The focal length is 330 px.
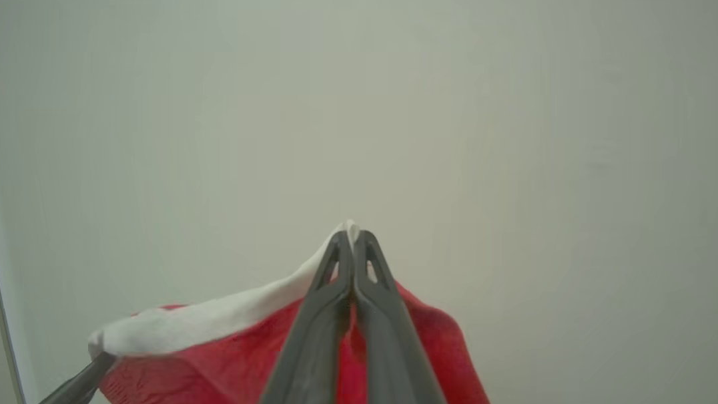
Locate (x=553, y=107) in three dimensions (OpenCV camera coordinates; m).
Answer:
(0.217, -0.105, 0.360)

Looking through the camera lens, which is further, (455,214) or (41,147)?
(41,147)

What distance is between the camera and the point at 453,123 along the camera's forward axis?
38.3 centimetres

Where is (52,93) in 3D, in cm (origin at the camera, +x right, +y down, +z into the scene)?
(-45.5, -16.1, 47.4)

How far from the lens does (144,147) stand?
457mm

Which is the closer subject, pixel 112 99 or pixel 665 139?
pixel 665 139

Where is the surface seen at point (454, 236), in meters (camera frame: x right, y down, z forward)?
(0.116, 0.043, 0.399)

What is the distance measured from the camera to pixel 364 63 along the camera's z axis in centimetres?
39.6

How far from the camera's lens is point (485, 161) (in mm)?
381

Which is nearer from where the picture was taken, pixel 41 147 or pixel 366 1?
pixel 366 1

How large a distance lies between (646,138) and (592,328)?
222 millimetres

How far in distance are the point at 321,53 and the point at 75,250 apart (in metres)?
0.476

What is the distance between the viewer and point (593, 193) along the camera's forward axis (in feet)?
1.173

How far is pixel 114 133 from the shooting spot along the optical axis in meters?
0.462

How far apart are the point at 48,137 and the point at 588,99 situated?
2.411 ft

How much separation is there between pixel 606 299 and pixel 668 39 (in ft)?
0.953

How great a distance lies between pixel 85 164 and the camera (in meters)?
0.475

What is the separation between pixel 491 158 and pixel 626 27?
0.196 m

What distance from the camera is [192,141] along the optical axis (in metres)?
0.446

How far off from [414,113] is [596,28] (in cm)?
21.4

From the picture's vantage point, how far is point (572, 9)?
346mm
